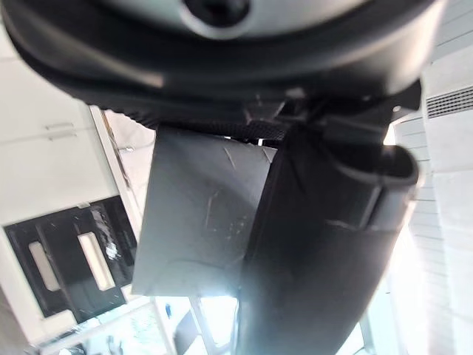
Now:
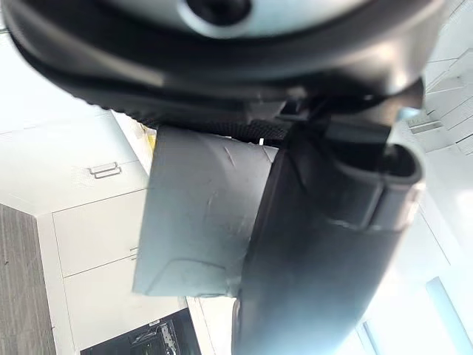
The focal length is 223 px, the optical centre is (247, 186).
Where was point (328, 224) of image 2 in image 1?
on the gripper
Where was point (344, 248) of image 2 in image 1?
moved
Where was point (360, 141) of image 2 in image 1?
on the gripper
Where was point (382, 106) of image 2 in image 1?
moved
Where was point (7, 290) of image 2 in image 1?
out of view
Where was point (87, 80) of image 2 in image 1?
on the gripper
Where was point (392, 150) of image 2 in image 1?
on the gripper
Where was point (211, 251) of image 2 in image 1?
moved
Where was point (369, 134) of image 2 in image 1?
on the gripper
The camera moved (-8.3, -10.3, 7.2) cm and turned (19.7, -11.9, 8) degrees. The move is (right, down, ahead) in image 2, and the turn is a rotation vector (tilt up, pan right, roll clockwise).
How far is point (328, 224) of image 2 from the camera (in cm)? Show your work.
Same point in image 1: it moves with the camera, so can't triangulate
Estimated depth ≈ 6.2 cm
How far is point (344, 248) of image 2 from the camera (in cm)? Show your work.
Same point in image 1: it moved, so can't triangulate
Estimated depth ≈ 6.4 cm
